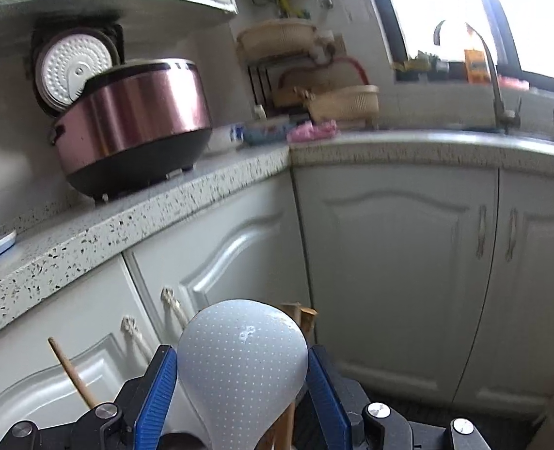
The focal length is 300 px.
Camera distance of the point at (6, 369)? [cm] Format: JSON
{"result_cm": 17.9}
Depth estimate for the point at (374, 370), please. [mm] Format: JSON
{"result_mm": 776}
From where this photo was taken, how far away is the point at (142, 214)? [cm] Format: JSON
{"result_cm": 32.5}
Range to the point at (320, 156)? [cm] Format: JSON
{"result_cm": 60.9}
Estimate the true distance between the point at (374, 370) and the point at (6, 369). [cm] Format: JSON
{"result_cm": 87.1}
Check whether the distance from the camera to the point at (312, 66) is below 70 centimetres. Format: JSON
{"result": false}
